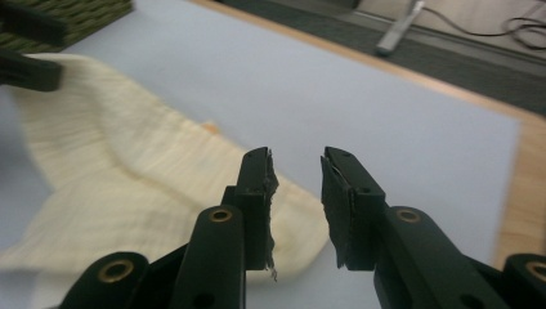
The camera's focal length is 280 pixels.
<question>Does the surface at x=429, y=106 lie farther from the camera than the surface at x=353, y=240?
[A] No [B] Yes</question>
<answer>B</answer>
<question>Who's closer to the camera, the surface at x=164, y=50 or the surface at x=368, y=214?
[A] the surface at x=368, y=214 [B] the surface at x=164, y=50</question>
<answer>A</answer>
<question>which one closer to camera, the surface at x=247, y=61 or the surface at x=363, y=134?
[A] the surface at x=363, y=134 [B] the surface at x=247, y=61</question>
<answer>A</answer>
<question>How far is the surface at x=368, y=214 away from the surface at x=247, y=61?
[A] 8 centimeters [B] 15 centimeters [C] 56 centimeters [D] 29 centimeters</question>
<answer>D</answer>
